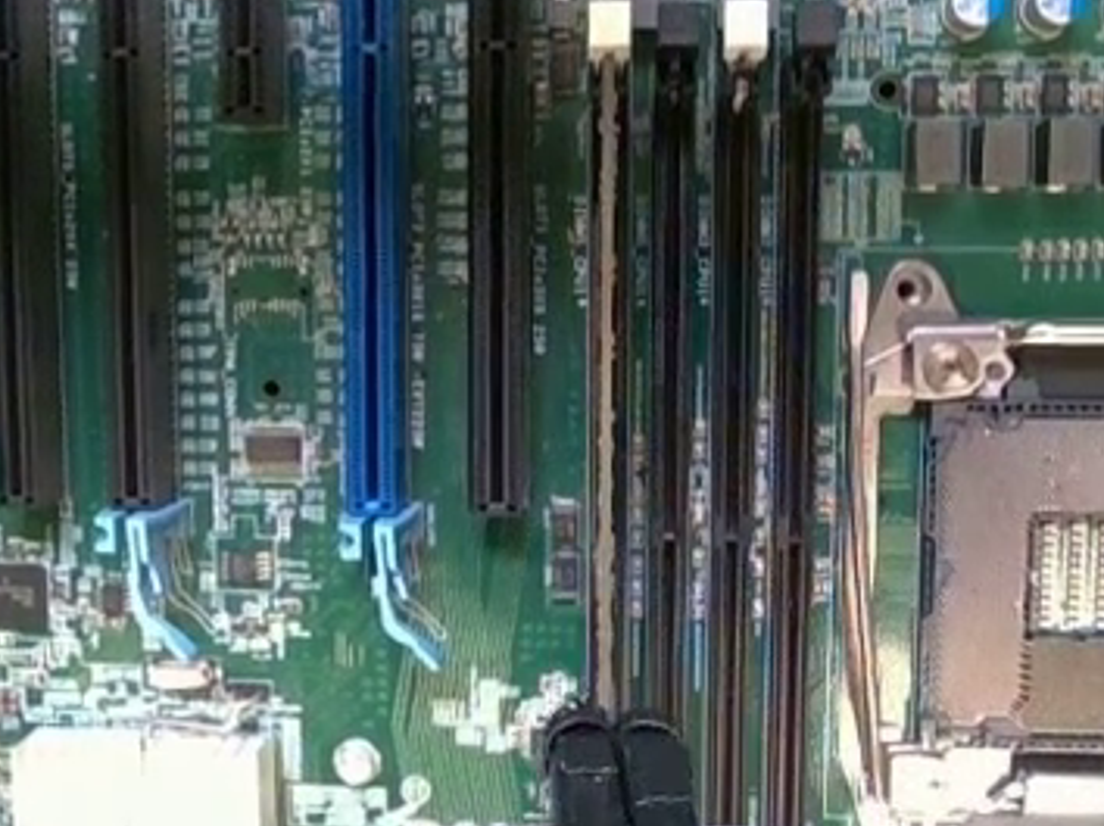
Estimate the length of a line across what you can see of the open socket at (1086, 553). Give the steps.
True size ≈ 8.2 cm
Opposite edges: (1081, 816), (1092, 323)
Apparent size = √((1092 - 1081)² + (816 - 323)²) = 493 px
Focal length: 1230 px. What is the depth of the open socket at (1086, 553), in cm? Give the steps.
Distance = focal length · true size / apparent size = 1230 · 8.2 / 493 = 20.5 cm
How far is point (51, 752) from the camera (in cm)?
21.2
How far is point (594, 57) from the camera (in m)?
0.19
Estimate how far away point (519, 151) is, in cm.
20.1
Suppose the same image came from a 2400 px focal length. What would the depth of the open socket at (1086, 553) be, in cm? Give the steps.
Distance = focal length · true size / apparent size = 2400 · 8.2 / 493 = 39.9 cm
